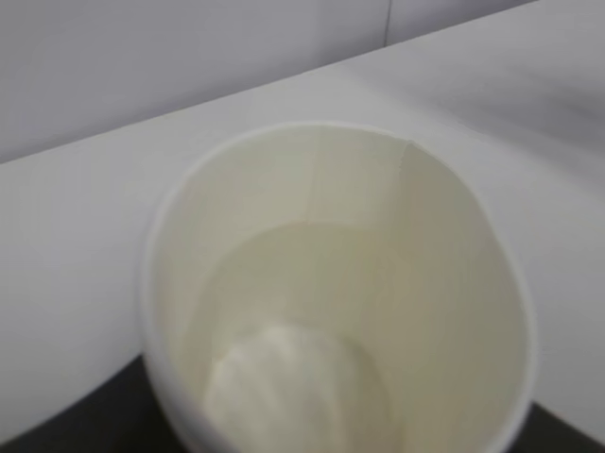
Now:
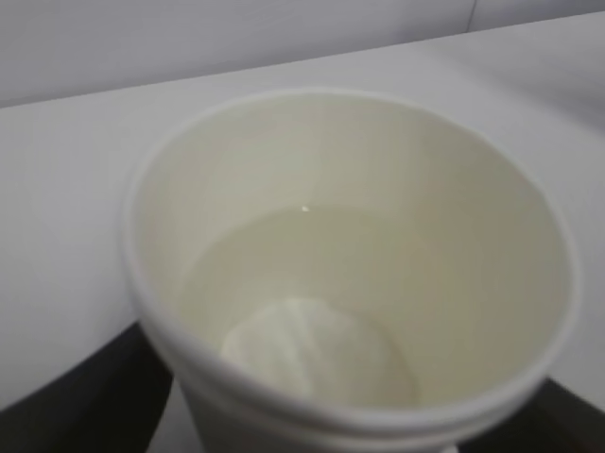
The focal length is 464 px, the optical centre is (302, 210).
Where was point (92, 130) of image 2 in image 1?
[22, 201]
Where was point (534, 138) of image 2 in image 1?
[444, 155]
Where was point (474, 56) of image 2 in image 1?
[390, 73]
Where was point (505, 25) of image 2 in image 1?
[421, 34]
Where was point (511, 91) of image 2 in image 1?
[424, 107]
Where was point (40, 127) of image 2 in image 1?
out of view
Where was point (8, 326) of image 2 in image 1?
out of view
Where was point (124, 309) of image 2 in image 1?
[66, 386]
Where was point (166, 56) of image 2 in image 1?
[90, 113]
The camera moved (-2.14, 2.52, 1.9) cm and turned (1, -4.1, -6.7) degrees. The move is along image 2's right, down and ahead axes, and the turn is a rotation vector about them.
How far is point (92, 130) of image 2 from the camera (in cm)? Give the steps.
In image 1: (22, 201)
Lens distortion: small
Without the rotation = (22, 201) rotated by (-1, 4.1, 6.7) degrees = (68, 180)
Shift in y = 180 - 130 = 50 px
Pixels from centre = 180 - 210 = -30 px
Depth = (focal length * move down - pixels from centre * move ahead) / shift = (464 * 2.52 - (-30) * 1.9) / 50 = (1169.28 - (-57)) / 50 = 1226.28 / 50 = 24.5 cm
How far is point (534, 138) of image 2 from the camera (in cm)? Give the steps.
In image 1: (444, 155)
Lens distortion: small
Without the rotation = (444, 155) rotated by (-1, 4.1, 6.7) degrees = (486, 181)
Shift in x = 486 - 534 = -48 px
Pixels from centre = 486 - 302 = 184 px
Depth = (focal length * move right - pixels from centre * move ahead) / shift = (464 * (-2.14) - 184 * 1.9) / (-48) = (-992.96 - 349.6) / (-48) = -1342.56 / (-48) = 28.0 cm
